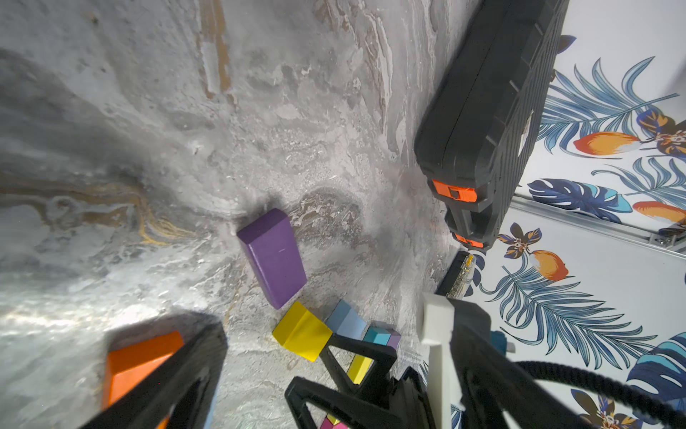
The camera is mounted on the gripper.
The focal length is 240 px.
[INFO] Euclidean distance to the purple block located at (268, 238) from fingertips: 2.7 inches.
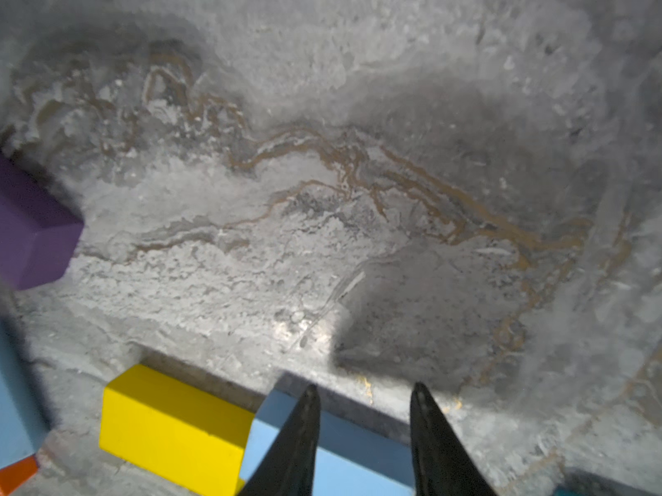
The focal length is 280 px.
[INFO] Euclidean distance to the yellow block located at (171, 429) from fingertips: 3.0 inches.
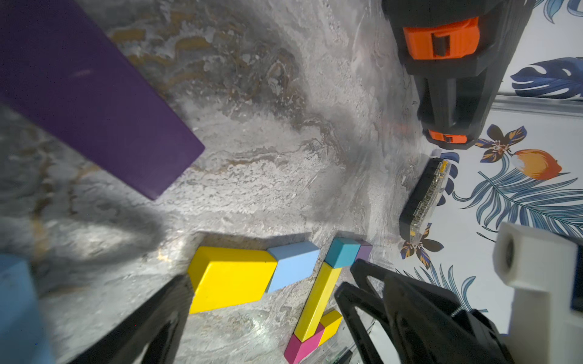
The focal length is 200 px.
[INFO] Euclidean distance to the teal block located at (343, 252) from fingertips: 6.5 inches.
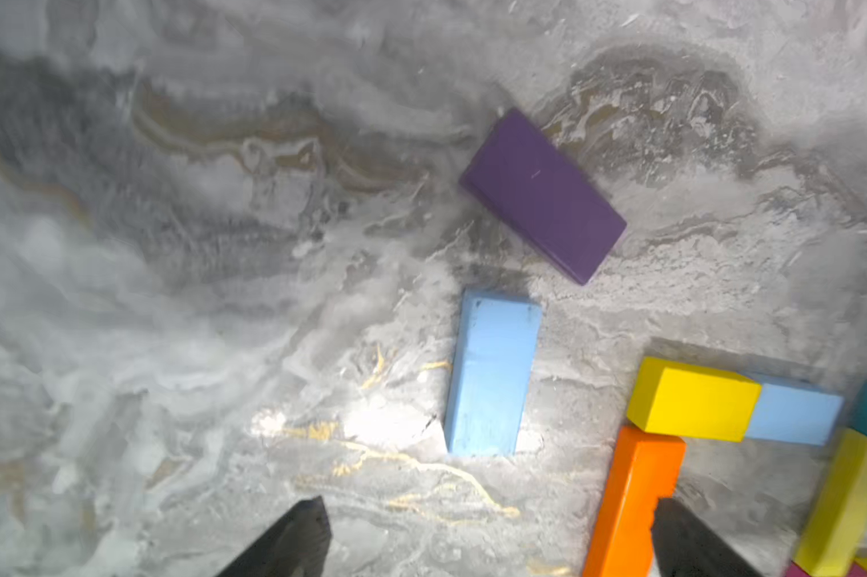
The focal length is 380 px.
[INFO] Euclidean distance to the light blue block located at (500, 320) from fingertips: 2.6 inches.
